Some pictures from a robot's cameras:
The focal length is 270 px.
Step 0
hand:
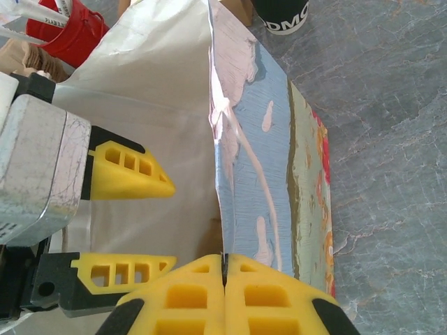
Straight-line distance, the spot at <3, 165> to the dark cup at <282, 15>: 13.6 in.
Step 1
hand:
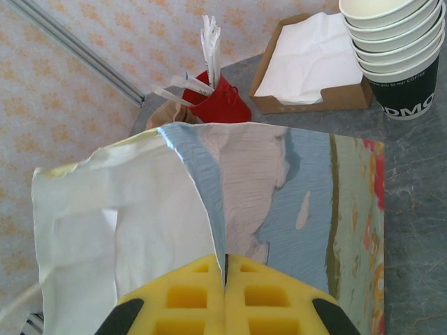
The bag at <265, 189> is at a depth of 4.4 in.
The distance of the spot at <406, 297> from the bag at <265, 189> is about 11.3 in.
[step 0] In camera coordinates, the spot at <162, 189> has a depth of 7.6 in.
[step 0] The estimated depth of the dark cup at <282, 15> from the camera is 13.3 in.
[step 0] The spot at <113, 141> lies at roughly 6.9 in from the camera.
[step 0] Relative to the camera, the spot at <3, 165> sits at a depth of 3.1 in.
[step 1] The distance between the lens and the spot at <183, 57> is 30.8 in.
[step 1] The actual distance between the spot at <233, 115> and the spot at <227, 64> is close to 11.4 in.
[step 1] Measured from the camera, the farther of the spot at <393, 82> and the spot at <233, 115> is the spot at <233, 115>.
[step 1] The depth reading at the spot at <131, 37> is 30.3 in.
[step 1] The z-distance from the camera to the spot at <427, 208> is 12.5 in.
